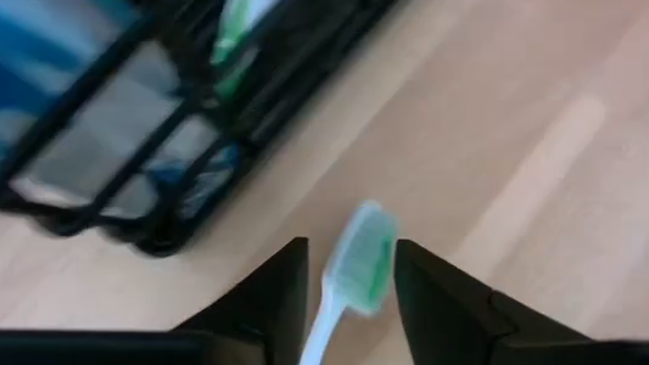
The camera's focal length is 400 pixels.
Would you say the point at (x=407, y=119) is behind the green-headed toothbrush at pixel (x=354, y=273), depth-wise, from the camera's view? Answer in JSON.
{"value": true}

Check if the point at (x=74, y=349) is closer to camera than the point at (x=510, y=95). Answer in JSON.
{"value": true}

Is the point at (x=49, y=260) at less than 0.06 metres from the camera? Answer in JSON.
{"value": false}

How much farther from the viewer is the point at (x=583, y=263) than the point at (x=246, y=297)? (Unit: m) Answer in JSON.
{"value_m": 0.054}

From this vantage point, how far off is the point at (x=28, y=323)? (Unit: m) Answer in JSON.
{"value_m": 0.119}

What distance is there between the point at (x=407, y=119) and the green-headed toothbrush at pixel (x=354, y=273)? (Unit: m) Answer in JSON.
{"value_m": 0.054}

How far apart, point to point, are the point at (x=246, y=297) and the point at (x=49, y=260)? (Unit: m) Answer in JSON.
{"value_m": 0.091}

